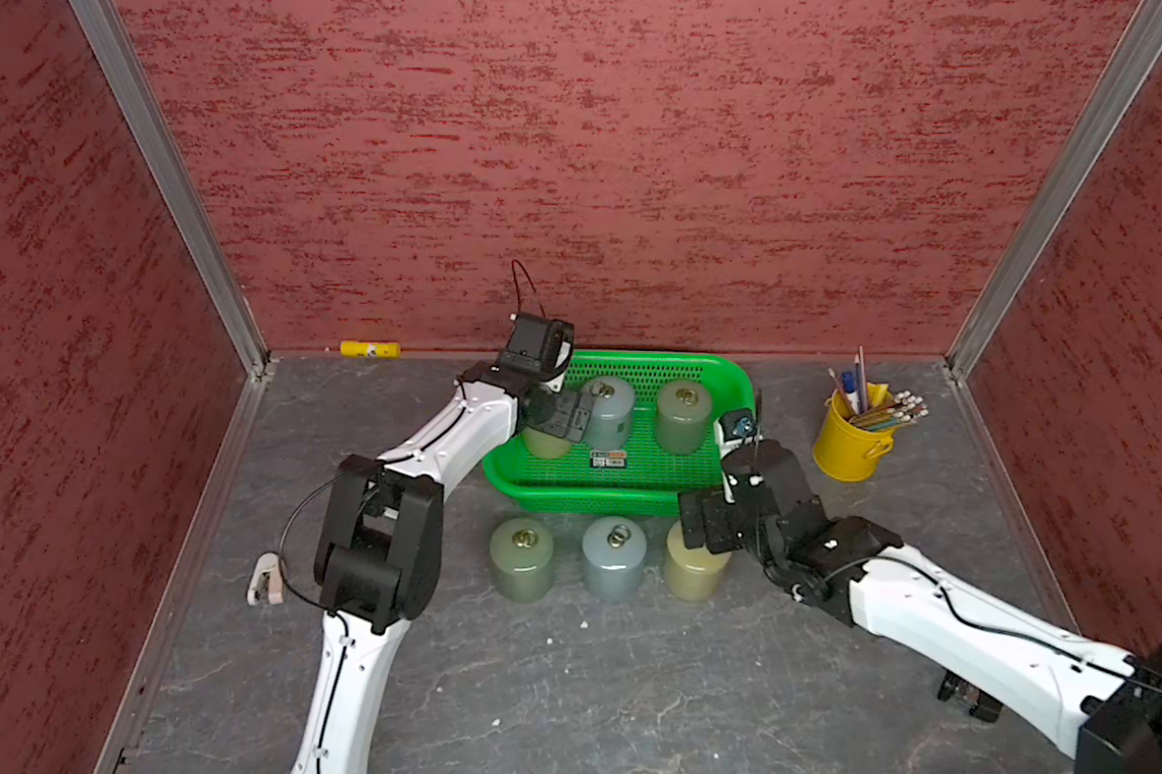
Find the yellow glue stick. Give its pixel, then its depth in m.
(375, 349), 1.246 m
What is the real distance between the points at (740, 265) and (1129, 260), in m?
0.483
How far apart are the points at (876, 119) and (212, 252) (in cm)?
93.7
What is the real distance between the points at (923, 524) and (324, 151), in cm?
96.6
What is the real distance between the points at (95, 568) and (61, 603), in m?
0.067
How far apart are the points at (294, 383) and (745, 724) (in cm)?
84.6
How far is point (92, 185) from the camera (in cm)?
85.6
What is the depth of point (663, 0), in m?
0.831
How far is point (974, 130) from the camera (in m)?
0.961
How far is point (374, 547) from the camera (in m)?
0.634
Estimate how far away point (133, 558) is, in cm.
94.2
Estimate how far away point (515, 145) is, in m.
0.967
